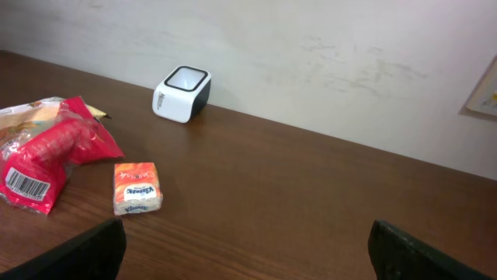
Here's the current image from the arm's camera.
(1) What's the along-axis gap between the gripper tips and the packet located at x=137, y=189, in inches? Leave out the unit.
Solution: 7.0
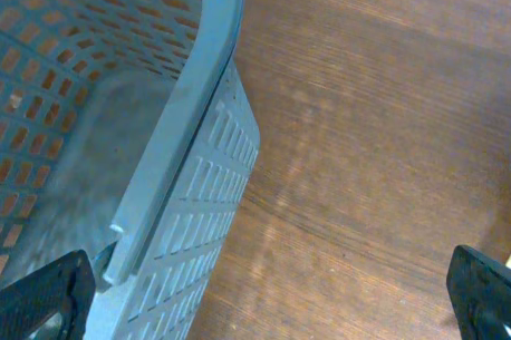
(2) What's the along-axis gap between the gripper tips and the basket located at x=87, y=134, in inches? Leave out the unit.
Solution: 12.9
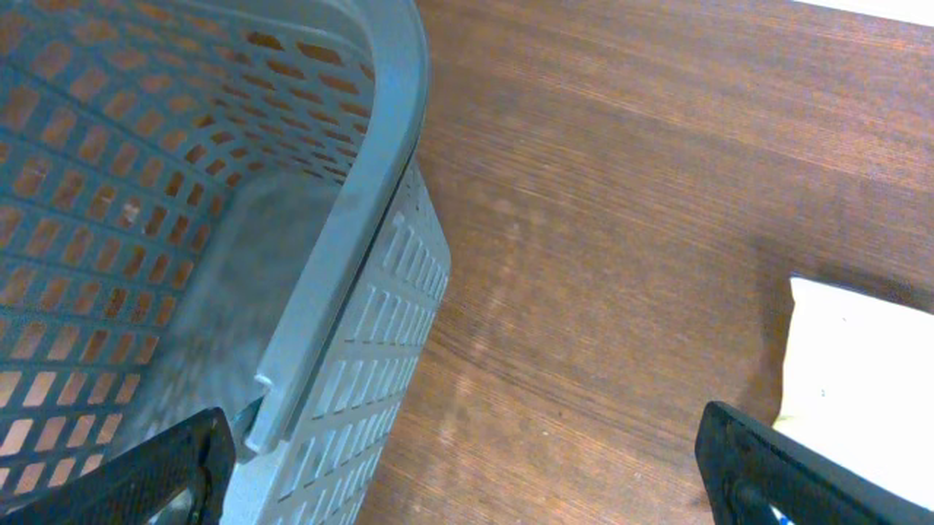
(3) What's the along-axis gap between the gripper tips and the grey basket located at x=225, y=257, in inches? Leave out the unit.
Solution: 12.8
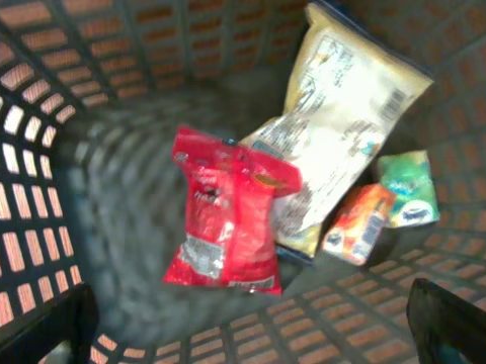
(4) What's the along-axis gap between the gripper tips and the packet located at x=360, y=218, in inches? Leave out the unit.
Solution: 7.3
